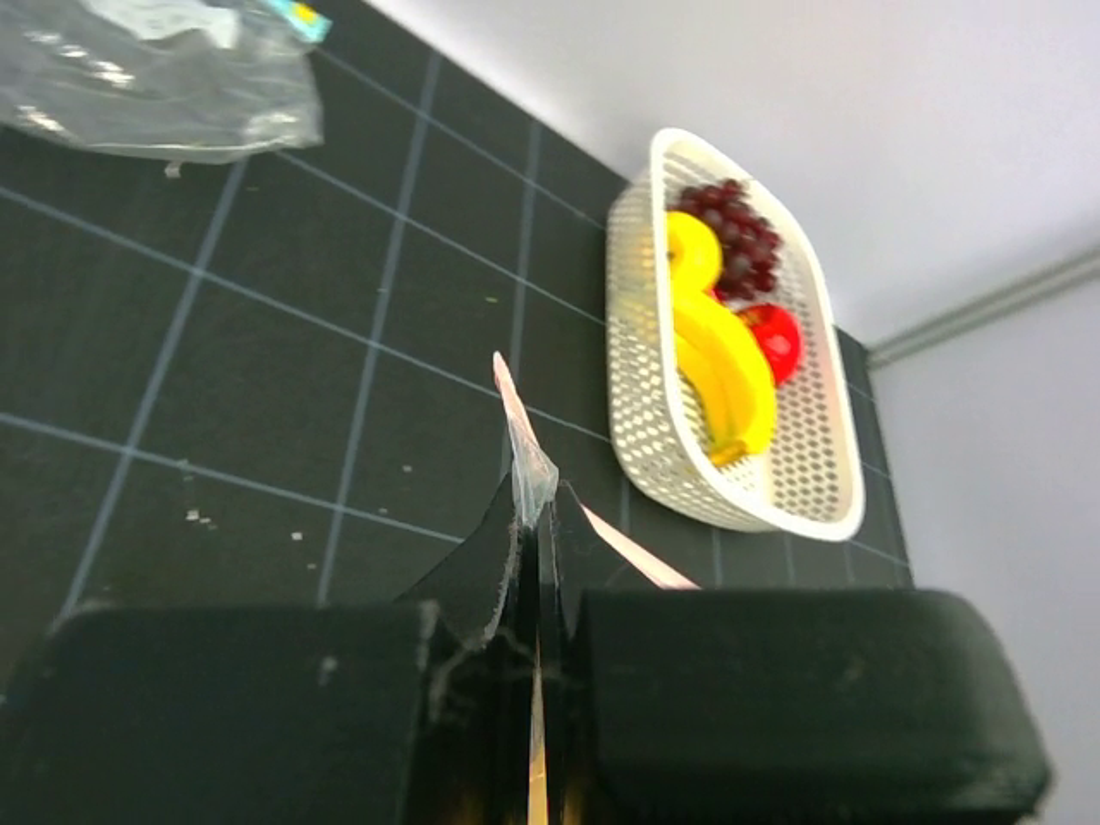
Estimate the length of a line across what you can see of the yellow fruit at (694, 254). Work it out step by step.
Actual size ≈ 6.2 cm
Edge pixels: (694, 219), (694, 291)
Size in pixels = 291 - 219 = 72 px
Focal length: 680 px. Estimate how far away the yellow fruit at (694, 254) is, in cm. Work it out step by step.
Depth = focal length × actual size / size in pixels = 680 × 6.2 / 72 = 58.6 cm
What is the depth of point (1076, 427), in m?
0.73
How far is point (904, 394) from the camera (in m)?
0.90
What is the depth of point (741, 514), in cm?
48.9
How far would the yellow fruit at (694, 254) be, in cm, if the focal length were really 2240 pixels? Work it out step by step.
Depth = focal length × actual size / size in pixels = 2240 × 6.2 / 72 = 192.9 cm
